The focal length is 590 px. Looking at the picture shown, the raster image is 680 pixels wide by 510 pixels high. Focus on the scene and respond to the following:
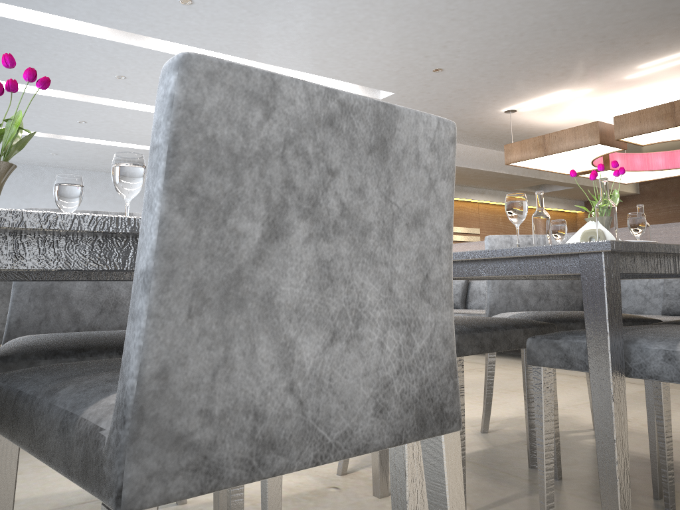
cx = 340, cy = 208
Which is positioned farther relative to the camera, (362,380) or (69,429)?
(362,380)

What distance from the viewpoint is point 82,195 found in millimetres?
1117

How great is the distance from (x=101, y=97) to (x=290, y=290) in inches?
236

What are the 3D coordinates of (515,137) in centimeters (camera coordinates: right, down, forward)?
(231, -94, 771)

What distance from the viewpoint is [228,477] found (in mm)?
514

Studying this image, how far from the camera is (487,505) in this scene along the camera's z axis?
4.92 feet

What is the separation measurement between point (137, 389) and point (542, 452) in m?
1.06

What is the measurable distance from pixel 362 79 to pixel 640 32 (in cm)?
234

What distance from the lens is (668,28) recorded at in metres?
4.49

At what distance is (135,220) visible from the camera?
637mm

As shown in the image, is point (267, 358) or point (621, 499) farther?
point (621, 499)

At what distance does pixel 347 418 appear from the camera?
1.98ft

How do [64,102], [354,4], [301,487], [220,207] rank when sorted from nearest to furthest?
[220,207] < [301,487] < [354,4] < [64,102]

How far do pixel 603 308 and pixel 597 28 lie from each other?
4049 mm

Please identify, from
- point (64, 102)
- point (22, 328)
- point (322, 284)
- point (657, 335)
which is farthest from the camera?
point (64, 102)

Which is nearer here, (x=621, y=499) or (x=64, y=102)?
(x=621, y=499)

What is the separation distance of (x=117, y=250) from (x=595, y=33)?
4.72 meters

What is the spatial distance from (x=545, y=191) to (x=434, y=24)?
21.8 ft

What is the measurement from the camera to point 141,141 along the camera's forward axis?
305 inches

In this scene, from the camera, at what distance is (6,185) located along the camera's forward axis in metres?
8.88

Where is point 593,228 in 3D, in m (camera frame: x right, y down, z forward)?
(0.71, 0.05, 1.64)

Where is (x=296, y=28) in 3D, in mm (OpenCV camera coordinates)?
(-328, -1358, 4433)

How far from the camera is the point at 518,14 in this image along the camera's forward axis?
4.24m
